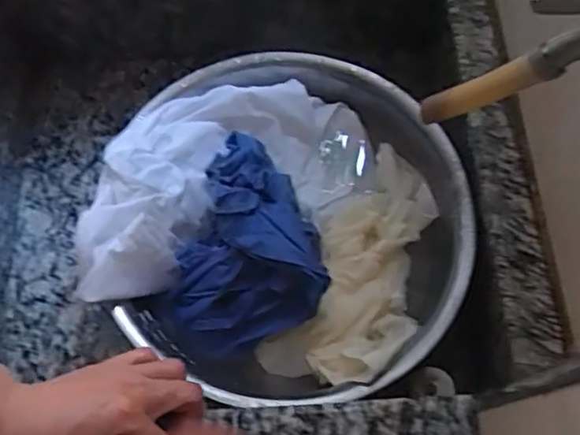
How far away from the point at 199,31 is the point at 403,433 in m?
0.504

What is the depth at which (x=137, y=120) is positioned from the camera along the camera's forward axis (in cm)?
62.7

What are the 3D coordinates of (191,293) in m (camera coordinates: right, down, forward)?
(-0.092, 0.072, 0.580)

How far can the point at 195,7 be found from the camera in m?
0.690

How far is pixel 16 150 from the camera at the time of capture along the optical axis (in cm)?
70.7

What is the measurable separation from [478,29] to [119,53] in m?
0.427

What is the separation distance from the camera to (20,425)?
15.35 inches

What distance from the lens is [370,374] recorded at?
535mm

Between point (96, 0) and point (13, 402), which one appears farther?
point (96, 0)

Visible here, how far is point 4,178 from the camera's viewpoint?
0.669m

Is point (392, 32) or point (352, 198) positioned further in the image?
point (392, 32)

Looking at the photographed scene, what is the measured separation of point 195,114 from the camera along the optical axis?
630 mm

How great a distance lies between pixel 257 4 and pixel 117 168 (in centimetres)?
26.0

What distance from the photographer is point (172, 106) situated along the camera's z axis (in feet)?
2.090

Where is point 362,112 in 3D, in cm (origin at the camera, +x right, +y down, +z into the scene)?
(8.0, -11.6, 67.6)

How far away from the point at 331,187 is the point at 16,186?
1.172ft

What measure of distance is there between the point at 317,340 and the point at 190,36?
15.49 inches

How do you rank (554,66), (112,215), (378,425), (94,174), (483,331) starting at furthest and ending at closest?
(94,174) > (483,331) > (112,215) > (378,425) > (554,66)

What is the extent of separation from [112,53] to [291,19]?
0.739 ft

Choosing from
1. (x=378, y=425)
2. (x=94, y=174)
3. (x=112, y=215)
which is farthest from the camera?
(x=94, y=174)

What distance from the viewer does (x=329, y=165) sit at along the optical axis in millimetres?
667

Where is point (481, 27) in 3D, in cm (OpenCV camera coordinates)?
(19.1, -19.0, 61.4)
